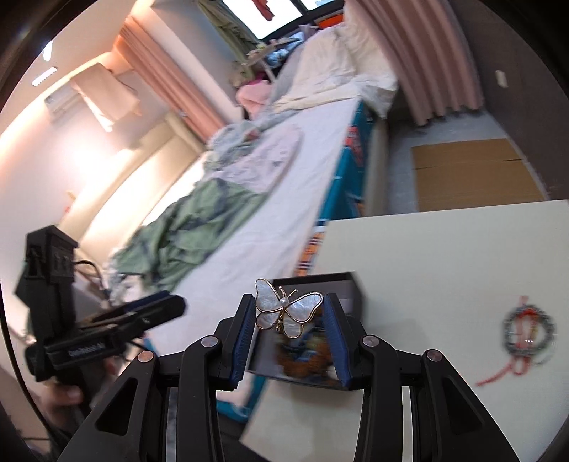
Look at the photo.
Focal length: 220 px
Estimate the distance from the camera to the cream tabletop at (444, 256). In centimeters, please.
=> Roughly 21.4 cm
Which has the larger depth value, the butterfly pin at (286, 311) or point (335, 364)?
=> The butterfly pin at (286, 311)
Tell me how far into the scene point (138, 175) sits, measured from the camera. In centimeters, please.
=> Roughly 167.8 cm
What depth would a depth sensor at the camera report for point (139, 313)? In centimeters, please.
=> Roughly 12.9 cm
Is point (309, 357) less than 12 cm from the camera?
=> No
Out of point (212, 114) and point (445, 399), which is closer in?
=> Point (445, 399)
